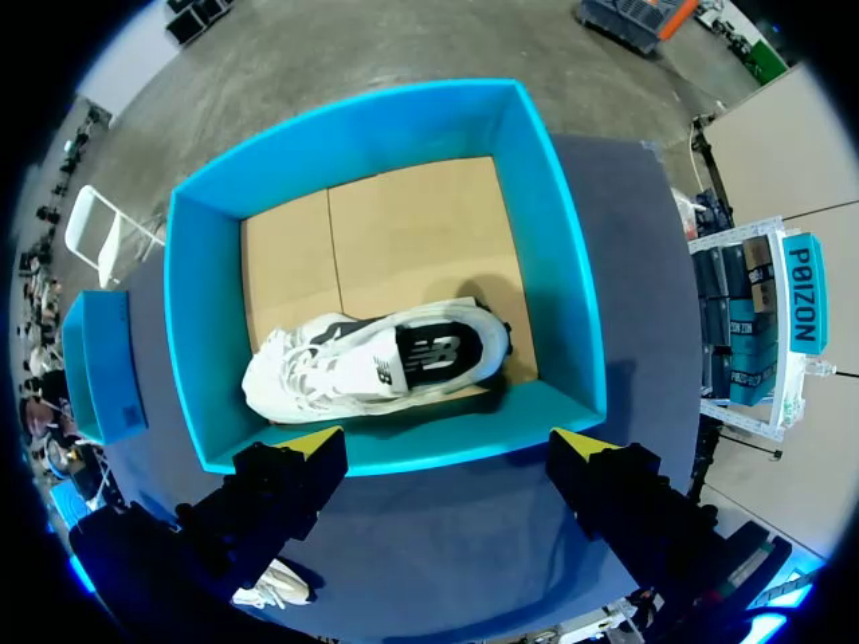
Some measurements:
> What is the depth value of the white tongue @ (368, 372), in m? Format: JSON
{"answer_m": 0.222}
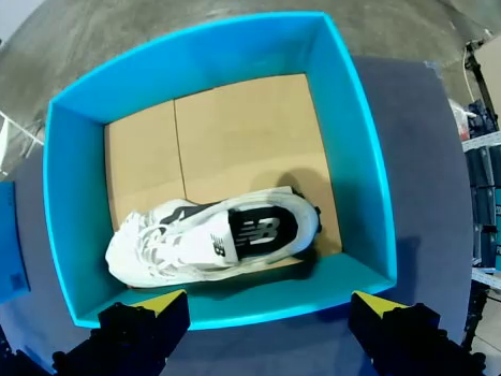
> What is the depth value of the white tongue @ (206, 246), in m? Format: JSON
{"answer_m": 0.222}
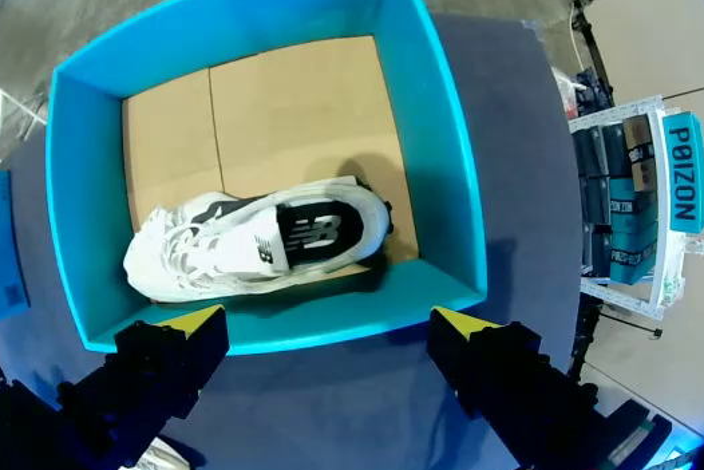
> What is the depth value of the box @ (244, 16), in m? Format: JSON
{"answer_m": 0.225}
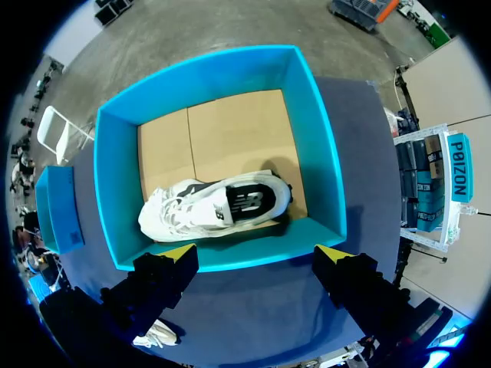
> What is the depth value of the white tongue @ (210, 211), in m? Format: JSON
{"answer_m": 0.222}
